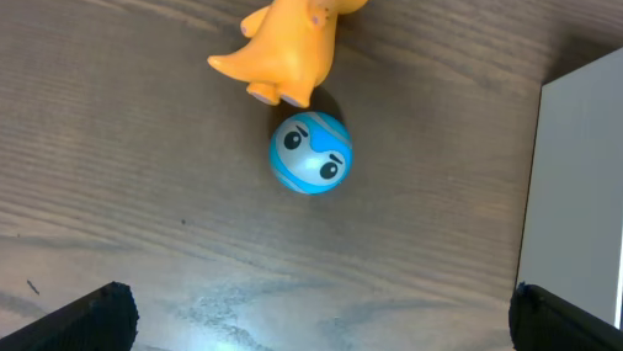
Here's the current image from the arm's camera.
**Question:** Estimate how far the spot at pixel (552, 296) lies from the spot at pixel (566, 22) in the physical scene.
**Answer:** 35.3cm.

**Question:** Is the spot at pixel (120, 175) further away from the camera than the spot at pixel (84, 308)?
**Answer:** Yep.

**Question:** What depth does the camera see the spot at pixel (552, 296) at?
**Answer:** 8.6cm.

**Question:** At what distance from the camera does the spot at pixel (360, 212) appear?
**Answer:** 31.9cm.

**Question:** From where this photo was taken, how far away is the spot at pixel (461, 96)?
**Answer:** 33.3cm.

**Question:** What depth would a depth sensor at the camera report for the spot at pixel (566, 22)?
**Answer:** 34.6cm.

